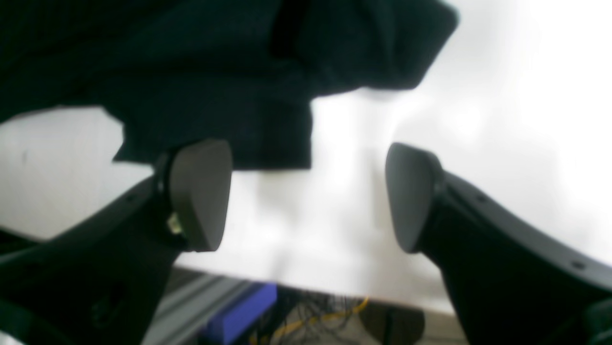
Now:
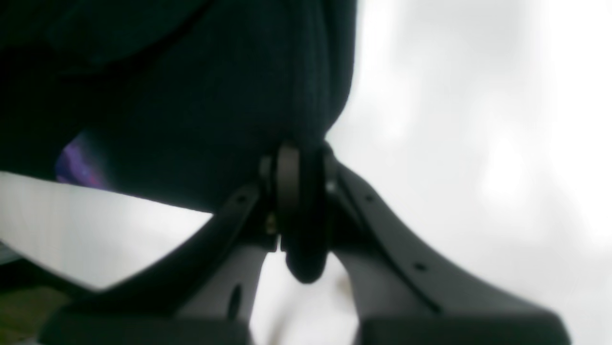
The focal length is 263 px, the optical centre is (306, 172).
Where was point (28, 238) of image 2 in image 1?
[57, 223]
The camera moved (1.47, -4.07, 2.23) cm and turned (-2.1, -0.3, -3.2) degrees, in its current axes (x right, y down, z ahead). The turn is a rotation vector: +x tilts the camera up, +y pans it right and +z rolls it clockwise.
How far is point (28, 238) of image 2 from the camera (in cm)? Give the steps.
Same point in image 1: (57, 223)
Lens distortion: small
Without the rotation = (57, 223) rotated by (2.1, 0.3, 3.2) degrees = (59, 199)
Disparity in y = 199 − 238 = -39 px
Pixels from centre = 199 − 172 = 27 px
Depth = (focal length × move down − pixels from centre × move ahead) ÷ disparity = (263 × (-4.07) − 27 × 2.23) ÷ (-39) = (-1070.41 − 60.21) ÷ (-39) = -1130.62 ÷ (-39) = 29.0 cm
